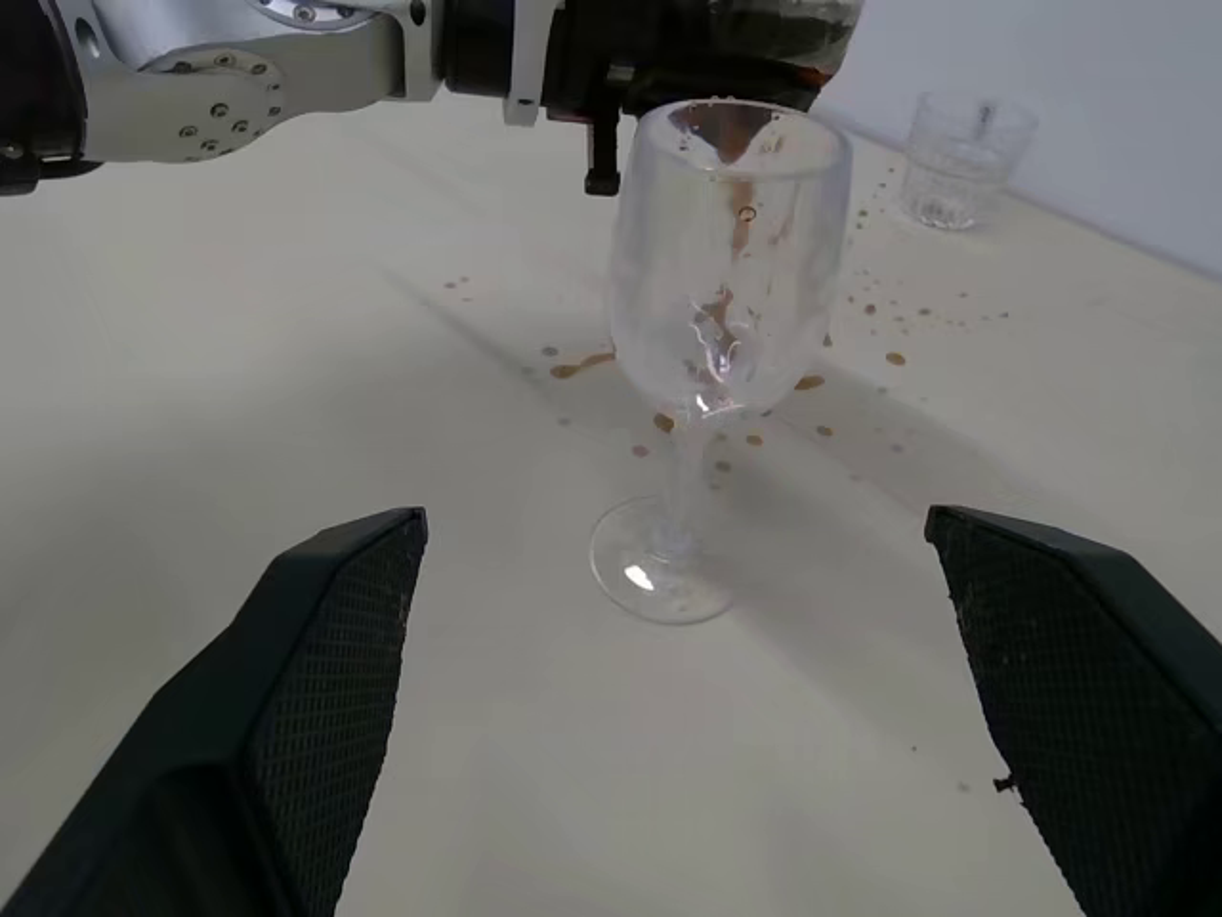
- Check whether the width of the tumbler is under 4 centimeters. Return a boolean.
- False
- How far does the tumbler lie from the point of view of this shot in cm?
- Around 54.2 centimeters.
